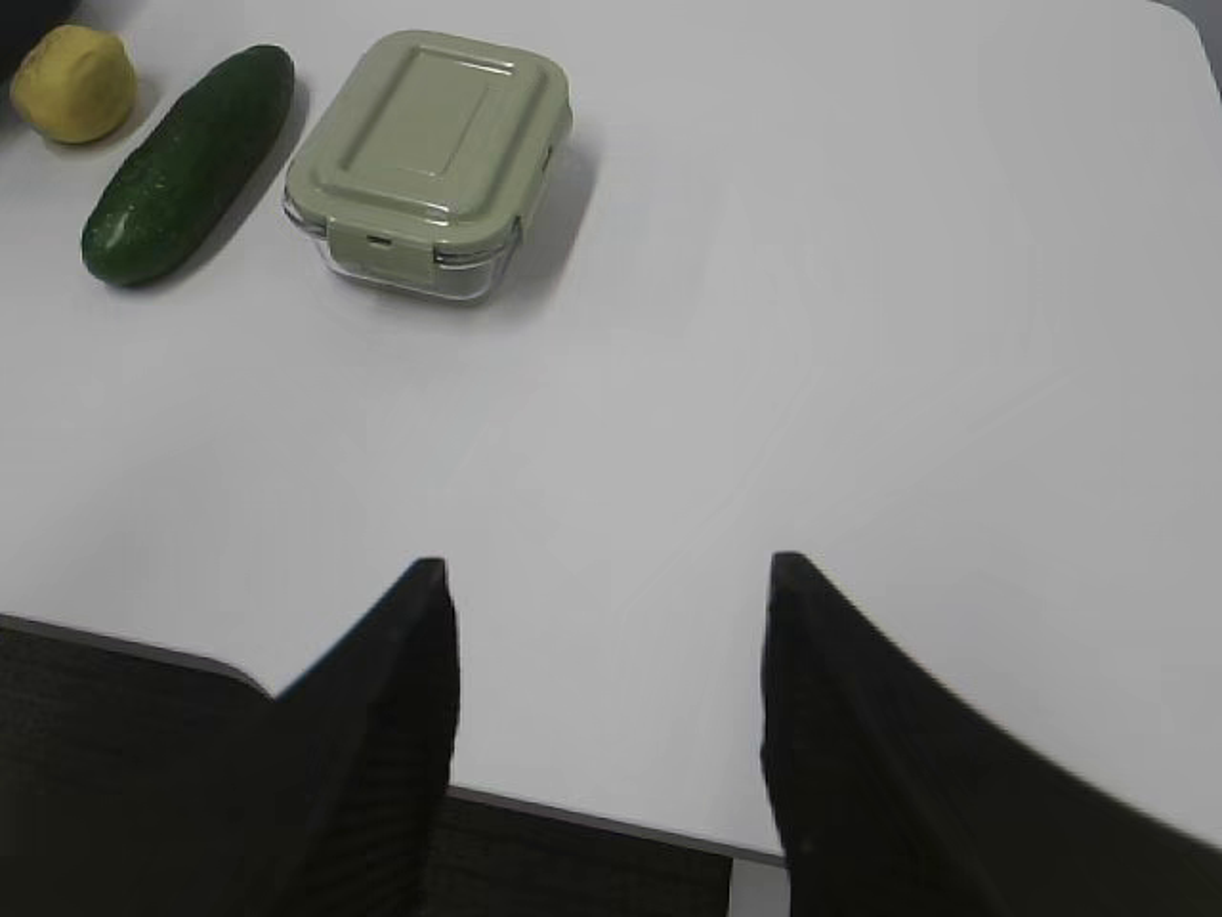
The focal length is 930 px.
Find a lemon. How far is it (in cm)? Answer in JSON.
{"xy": [73, 85], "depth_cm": 45.1}
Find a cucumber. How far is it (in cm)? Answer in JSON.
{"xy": [176, 186], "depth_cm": 42.0}
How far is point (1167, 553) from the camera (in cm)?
39.0
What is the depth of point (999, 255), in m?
0.48
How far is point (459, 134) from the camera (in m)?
0.42
